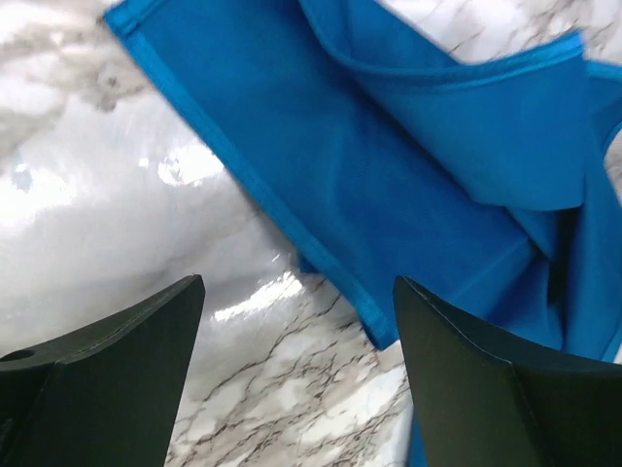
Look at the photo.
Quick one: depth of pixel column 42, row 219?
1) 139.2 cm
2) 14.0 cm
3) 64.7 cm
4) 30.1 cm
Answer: 2) 14.0 cm
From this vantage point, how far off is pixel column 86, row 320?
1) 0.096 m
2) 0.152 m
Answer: 2) 0.152 m
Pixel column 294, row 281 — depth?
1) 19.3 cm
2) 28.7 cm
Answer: 1) 19.3 cm
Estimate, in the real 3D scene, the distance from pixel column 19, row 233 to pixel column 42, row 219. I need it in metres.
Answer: 0.009 m
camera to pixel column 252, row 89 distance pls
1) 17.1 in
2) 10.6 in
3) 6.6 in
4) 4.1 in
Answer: 3) 6.6 in
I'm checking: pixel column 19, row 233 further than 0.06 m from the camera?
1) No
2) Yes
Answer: 2) Yes
